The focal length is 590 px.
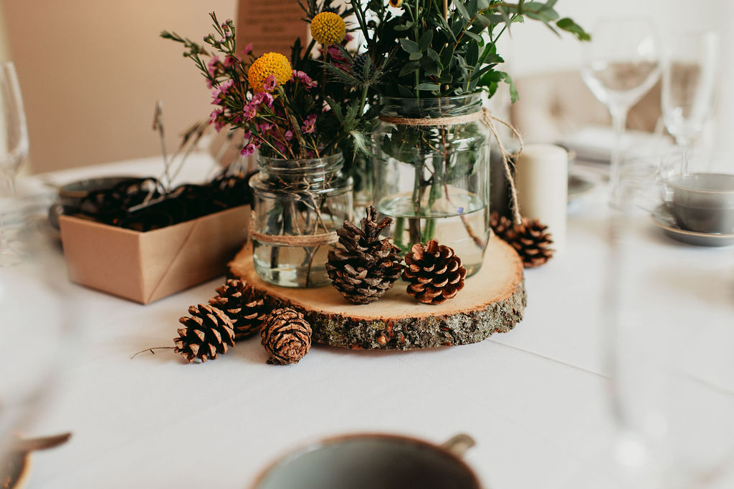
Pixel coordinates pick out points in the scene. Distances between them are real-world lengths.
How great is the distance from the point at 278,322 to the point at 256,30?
0.60 m

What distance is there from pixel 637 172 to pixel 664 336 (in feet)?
2.54

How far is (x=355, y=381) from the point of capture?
0.51 m

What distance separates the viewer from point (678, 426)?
0.24 metres

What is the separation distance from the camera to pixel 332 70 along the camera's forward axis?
1.84ft

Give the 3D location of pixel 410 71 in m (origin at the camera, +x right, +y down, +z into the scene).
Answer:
(0.04, -0.16, 0.56)

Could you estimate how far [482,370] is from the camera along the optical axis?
0.52 meters

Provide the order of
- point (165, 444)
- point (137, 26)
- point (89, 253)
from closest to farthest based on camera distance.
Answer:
point (165, 444)
point (89, 253)
point (137, 26)

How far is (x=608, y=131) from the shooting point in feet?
4.64

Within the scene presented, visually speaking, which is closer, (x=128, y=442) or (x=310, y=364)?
(x=128, y=442)

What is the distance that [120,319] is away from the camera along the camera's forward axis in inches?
25.4

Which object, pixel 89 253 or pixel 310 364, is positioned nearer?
pixel 310 364

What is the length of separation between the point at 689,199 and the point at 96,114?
1.76 meters

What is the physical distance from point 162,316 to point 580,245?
57 centimetres

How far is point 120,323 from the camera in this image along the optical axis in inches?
25.1

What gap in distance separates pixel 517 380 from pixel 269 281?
0.29 meters

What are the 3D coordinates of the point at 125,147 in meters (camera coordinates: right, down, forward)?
(-0.74, -0.30, 1.80)

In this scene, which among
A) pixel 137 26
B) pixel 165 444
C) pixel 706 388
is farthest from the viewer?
pixel 137 26

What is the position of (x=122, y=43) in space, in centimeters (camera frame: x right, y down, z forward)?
(-69, -57, 165)

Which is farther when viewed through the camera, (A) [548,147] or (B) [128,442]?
(A) [548,147]

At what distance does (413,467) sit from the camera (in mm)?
295

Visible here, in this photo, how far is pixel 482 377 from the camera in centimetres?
51

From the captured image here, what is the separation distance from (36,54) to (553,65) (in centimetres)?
207
